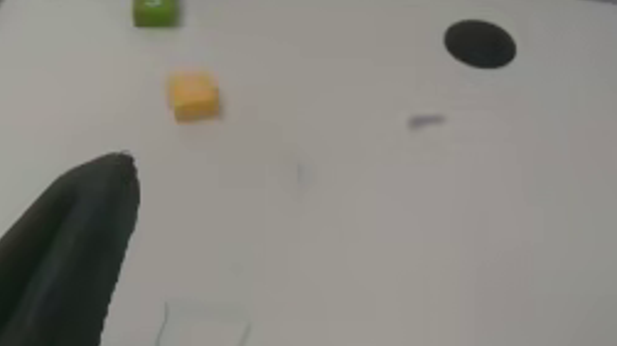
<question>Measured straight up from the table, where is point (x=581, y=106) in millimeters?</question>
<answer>0</answer>
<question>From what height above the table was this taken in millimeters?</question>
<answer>413</answer>
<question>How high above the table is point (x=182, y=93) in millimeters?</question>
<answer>15</answer>
